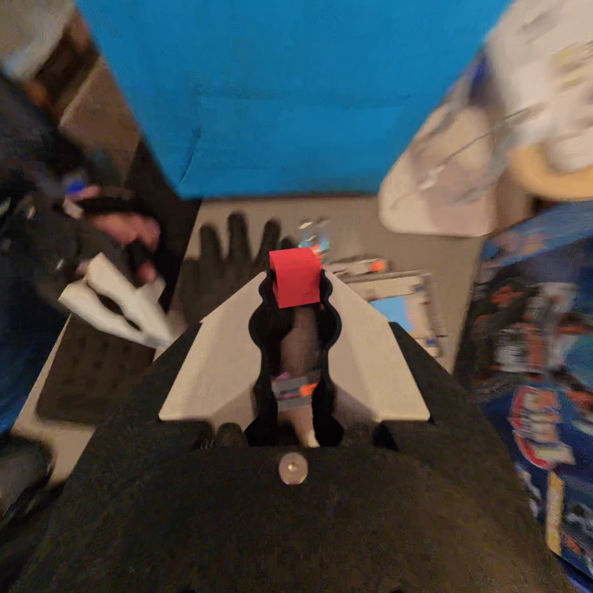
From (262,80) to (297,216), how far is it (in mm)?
181

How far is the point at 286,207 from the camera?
366 mm

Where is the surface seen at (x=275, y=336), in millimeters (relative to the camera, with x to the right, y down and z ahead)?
(-27, 50, 310)

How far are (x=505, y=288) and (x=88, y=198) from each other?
0.450 m

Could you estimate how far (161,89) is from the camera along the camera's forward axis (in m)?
0.196

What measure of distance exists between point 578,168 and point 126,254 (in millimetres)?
369

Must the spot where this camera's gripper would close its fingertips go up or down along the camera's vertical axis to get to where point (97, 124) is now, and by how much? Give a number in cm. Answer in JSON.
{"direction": "up", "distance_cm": 109.0}

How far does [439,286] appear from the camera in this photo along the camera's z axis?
0.350 m

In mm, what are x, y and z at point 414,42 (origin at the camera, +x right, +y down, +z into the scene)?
(88, -189, 185)

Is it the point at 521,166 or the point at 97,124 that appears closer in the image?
the point at 521,166

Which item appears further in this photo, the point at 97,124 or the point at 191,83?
the point at 97,124

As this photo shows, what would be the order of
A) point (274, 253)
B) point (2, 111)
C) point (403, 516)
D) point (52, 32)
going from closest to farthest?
point (403, 516) → point (274, 253) → point (2, 111) → point (52, 32)

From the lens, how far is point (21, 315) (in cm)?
33.1

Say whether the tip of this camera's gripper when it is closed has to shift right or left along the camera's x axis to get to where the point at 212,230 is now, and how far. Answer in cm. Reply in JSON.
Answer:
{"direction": "left", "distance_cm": 11.2}

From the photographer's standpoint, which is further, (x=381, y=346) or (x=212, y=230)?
(x=212, y=230)

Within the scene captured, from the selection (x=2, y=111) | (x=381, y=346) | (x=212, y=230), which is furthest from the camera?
(x=2, y=111)

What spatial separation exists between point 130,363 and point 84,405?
0.060 meters

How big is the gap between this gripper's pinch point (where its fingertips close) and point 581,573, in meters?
0.254

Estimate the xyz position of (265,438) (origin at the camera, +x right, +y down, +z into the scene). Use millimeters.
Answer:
(-33, 148, 259)

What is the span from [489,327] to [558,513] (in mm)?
170

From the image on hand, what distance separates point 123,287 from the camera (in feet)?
0.731

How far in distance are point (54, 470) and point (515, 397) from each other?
0.484 m

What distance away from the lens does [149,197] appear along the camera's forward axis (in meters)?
0.331

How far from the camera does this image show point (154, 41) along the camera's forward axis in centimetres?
16.4

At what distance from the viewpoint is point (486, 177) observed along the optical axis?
30.6 centimetres

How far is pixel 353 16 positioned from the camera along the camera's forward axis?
0.536 ft

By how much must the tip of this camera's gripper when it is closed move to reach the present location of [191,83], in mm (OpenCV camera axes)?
(-81, -147, 37)
